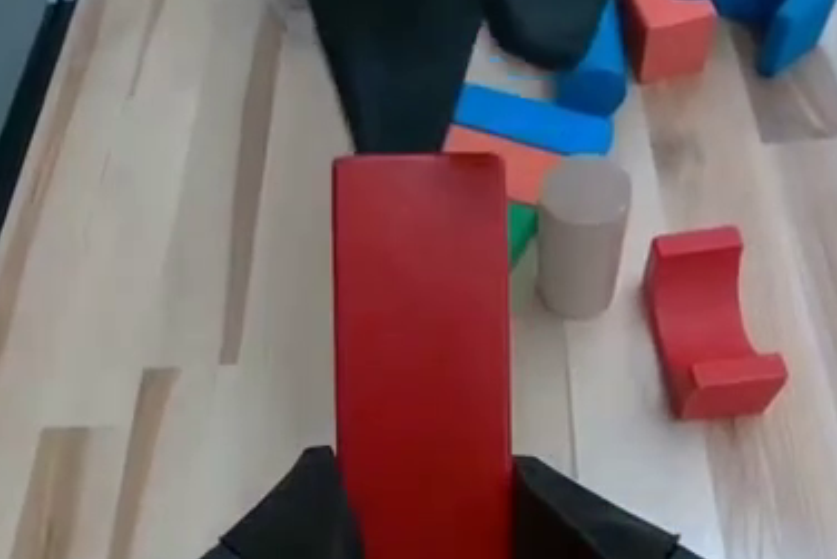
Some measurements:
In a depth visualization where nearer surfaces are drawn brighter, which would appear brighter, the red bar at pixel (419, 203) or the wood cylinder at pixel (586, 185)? The red bar.
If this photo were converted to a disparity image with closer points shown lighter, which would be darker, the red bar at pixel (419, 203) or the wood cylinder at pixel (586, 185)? The wood cylinder.
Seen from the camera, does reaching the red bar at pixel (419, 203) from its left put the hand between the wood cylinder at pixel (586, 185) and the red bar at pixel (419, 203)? No.
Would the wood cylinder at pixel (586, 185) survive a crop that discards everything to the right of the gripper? No.
